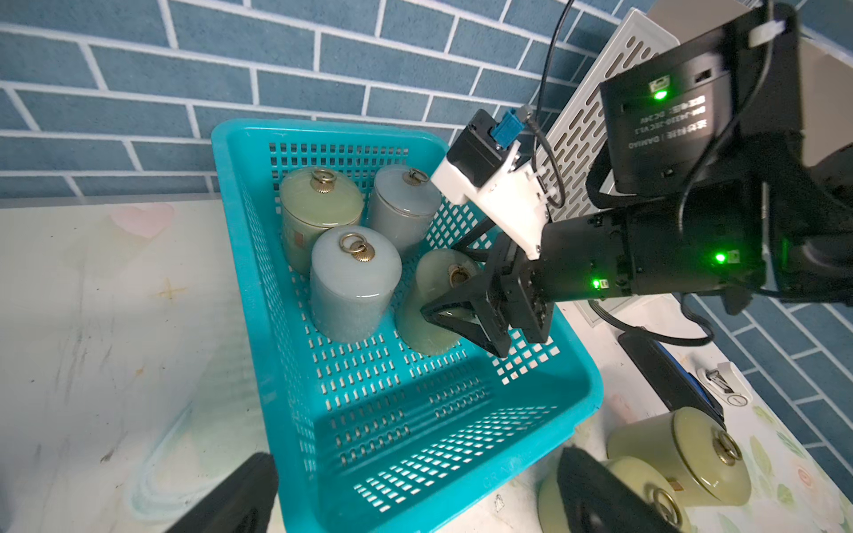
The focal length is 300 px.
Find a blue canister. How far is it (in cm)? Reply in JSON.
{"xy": [356, 267], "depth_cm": 25.7}
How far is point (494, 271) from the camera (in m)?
0.20
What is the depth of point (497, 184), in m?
0.17
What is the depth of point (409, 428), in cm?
29.4
